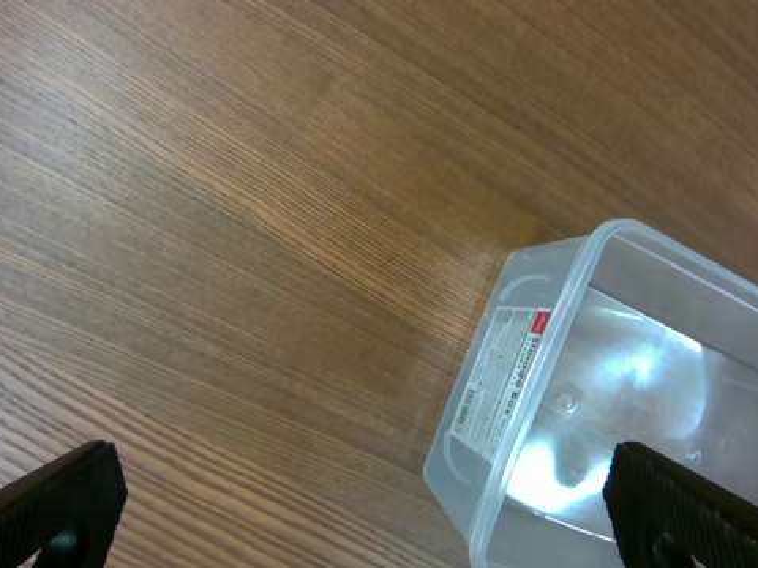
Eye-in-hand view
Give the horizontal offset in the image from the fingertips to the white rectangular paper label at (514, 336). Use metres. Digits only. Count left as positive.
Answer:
-0.079
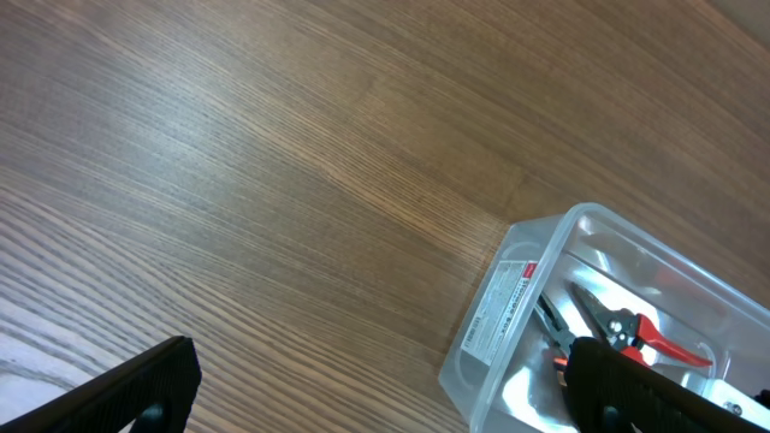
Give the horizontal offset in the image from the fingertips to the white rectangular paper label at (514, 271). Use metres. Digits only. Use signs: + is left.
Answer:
-0.098
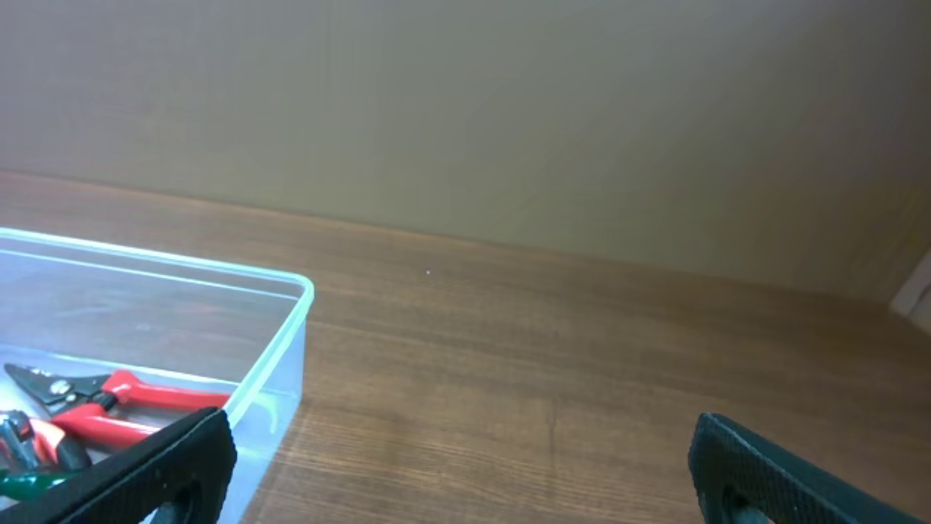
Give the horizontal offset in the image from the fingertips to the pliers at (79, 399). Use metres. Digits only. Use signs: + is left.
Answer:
0.252
